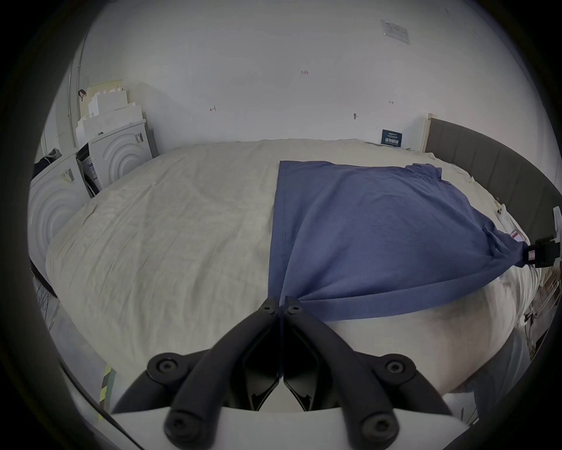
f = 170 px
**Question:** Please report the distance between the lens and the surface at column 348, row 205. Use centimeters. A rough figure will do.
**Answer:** It's about 27 cm away.

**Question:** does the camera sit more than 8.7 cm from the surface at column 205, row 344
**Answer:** Yes.

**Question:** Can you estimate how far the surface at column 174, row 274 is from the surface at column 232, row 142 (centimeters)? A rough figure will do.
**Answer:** The distance is about 96 cm.

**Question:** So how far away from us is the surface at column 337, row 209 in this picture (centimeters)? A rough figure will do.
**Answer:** Estimated at 26 cm.

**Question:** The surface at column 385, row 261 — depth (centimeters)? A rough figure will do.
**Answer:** Around 18 cm.

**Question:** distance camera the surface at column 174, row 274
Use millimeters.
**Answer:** Its depth is about 196 mm.

